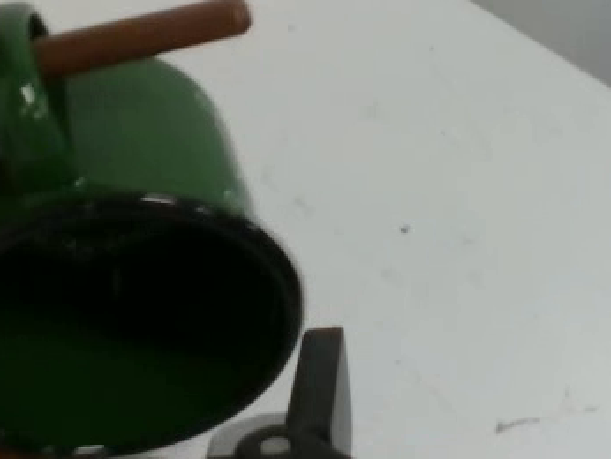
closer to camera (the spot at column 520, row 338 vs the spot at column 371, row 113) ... The spot at column 520, row 338
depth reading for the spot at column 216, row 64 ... 19.7 inches
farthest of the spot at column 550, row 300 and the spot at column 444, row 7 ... The spot at column 444, row 7
